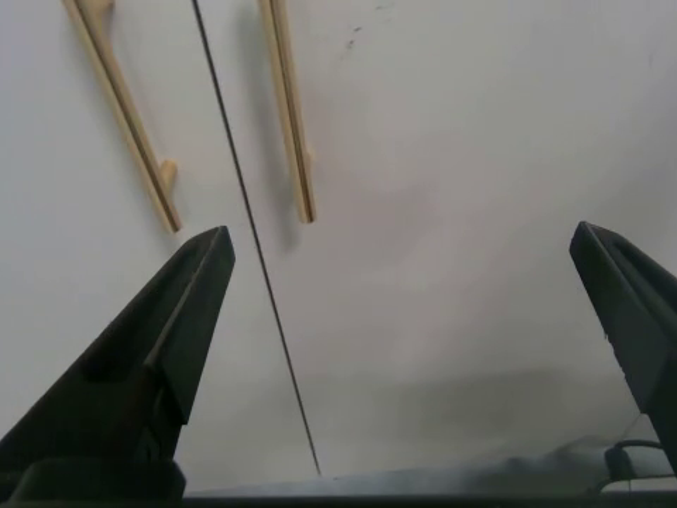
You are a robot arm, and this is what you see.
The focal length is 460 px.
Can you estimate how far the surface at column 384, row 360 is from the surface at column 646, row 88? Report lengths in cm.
I get 28.8 centimetres.
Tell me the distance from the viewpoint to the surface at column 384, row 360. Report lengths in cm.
Maybe 41.4 centimetres.
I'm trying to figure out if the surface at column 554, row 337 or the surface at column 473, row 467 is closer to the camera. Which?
The surface at column 554, row 337 is in front.
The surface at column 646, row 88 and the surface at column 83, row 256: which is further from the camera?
Looks like the surface at column 83, row 256.
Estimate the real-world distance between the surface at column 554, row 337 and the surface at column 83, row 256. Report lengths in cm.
roughly 38.9 centimetres
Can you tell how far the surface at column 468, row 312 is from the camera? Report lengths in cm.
Looks like 37.2 centimetres.
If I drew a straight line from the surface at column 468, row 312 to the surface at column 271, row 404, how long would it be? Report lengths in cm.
That's roughly 21.5 centimetres.
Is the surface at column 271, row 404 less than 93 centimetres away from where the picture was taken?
Yep.
